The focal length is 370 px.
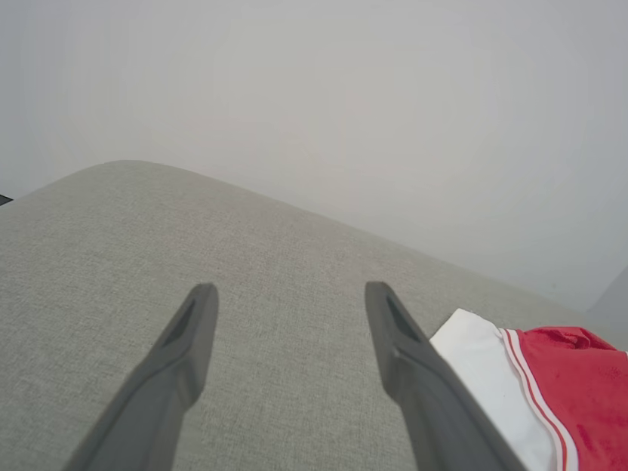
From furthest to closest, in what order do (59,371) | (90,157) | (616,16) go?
(90,157), (616,16), (59,371)

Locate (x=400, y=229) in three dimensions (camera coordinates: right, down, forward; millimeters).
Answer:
(172, -12, 755)

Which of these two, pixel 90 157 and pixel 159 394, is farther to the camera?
pixel 90 157

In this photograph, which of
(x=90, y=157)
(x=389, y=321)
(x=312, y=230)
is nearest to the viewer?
(x=389, y=321)

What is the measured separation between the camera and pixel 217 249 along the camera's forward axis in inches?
13.63

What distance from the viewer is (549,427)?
281 millimetres

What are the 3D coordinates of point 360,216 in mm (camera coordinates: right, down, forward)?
(92, -38, 752)

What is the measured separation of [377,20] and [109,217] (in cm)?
50.3

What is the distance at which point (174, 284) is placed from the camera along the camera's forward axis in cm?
28.7

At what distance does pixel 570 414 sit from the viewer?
28.8 cm

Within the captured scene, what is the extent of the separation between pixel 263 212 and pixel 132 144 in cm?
46.8

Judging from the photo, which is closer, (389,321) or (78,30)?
(389,321)

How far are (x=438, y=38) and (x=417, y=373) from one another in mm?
642

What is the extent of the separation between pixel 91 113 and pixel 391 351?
85.0 cm

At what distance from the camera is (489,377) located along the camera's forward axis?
30.9 cm

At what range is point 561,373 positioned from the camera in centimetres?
31.3

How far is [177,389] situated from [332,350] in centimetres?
21.8

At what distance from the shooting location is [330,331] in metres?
0.296

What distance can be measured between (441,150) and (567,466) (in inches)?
20.63

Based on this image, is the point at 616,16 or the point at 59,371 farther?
the point at 616,16

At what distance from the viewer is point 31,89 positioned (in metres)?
0.725

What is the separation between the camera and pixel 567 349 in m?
0.332

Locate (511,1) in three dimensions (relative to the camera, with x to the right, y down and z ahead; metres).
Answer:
(0.296, -0.352, 0.558)
